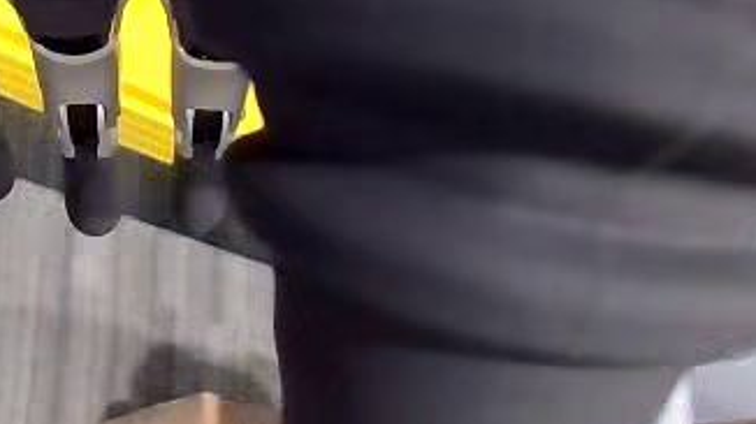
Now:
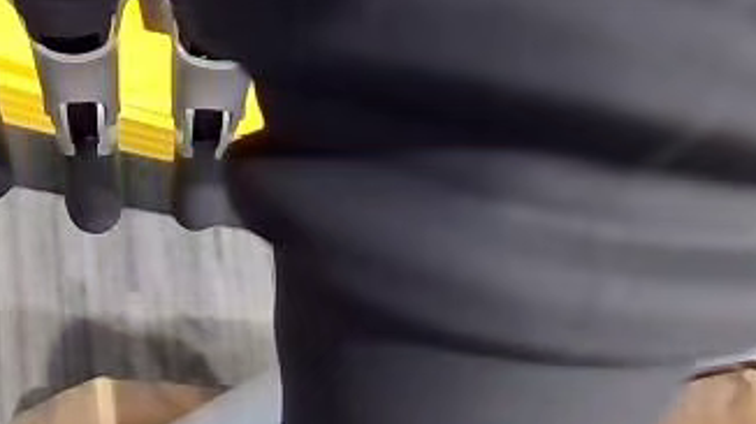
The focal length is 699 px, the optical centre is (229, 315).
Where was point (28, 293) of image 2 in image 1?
[125, 313]
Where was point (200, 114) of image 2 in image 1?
on the gripper
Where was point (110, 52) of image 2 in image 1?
on the gripper
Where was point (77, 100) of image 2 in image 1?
on the gripper
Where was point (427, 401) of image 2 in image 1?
on the gripper
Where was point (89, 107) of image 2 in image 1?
on the gripper
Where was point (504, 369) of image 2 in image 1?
on the gripper
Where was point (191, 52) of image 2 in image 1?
on the gripper
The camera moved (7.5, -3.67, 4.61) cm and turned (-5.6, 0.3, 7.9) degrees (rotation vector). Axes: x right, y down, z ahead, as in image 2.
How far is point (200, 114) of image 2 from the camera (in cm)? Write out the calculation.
In image 1: it moves with the camera, so can't triangulate
Estimated depth ≈ 15.6 cm
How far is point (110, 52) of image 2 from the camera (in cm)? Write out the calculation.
In image 1: it moves with the camera, so can't triangulate
Estimated depth ≈ 13.9 cm
